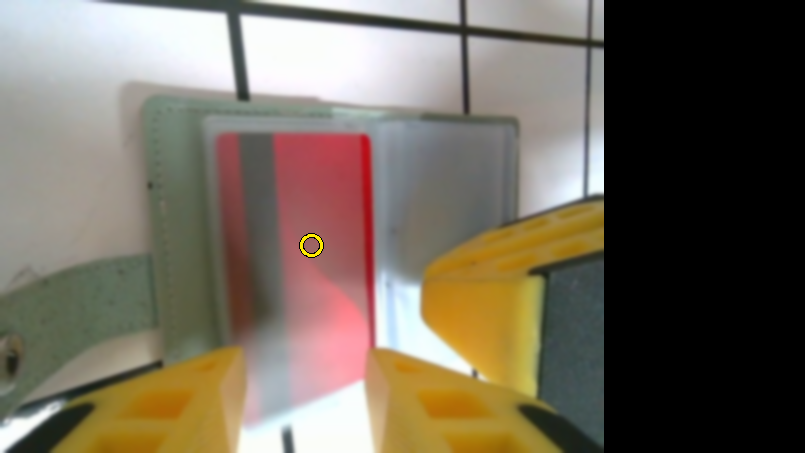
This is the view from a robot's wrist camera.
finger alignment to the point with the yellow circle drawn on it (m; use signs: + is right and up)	[0.002, 0.013]
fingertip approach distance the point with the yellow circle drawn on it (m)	0.038
